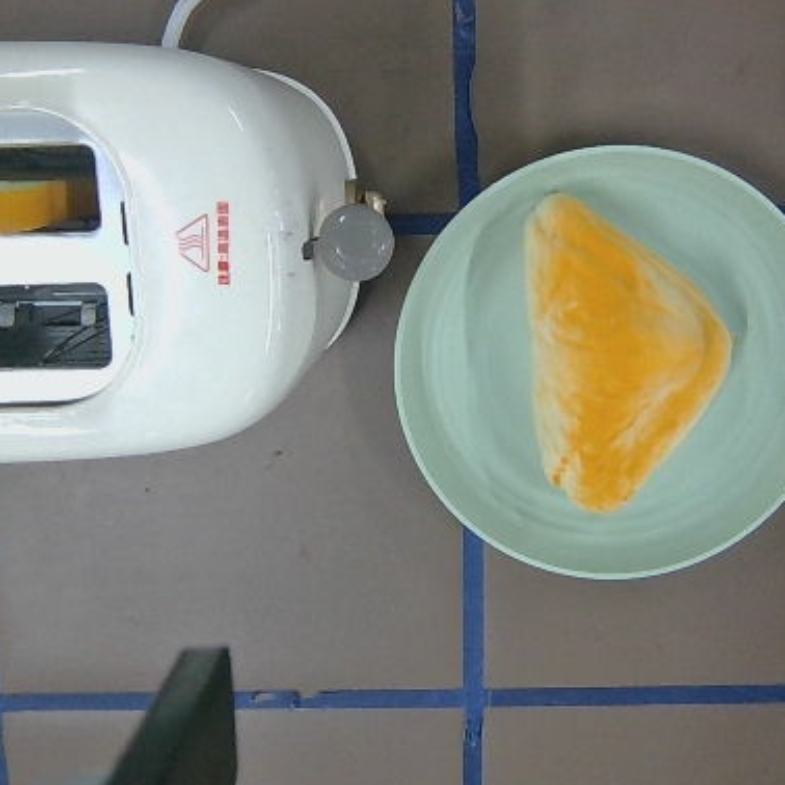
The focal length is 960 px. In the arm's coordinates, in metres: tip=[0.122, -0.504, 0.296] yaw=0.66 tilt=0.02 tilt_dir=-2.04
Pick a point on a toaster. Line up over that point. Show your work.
Toaster: pixel (142, 325)
Spot straight below the gripper: (488, 373)
Error right in the image ≈ -0.109 m
Error up in the image ≈ 0.043 m
Image right, in the arm's axes = (cos(yaw), sin(yaw)) = (cos(0.66), sin(0.66)) = (0.790, 0.613)
Image up, in the arm's axes = (-sin(yaw), cos(yaw)) = (-0.613, 0.790)
Move = error right * image right + error up * image up = -0.109 * (0.790, 0.613) + 0.043 * (-0.613, 0.790) = (-0.112, -0.033) m
Goal = tip + move = (0.122, -0.504) + (-0.112, -0.033) = (0.010, -0.537) m
Distance to move = sqrt((-0.112)^2 + (-0.033)^2) = 0.117 m
Lined up to begin with (within 0.02 m)? 0.117 >= 0.02, so no
